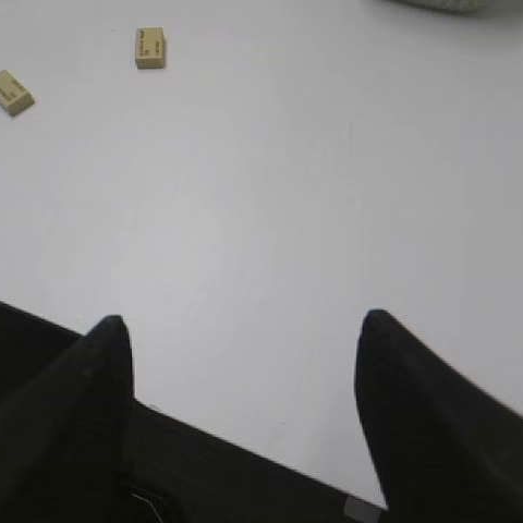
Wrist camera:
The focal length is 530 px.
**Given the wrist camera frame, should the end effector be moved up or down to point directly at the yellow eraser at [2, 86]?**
Up.

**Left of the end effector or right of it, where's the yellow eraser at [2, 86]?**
Left.

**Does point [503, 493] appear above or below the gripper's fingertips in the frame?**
Below.

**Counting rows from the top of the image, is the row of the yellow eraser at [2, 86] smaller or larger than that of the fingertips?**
Smaller.

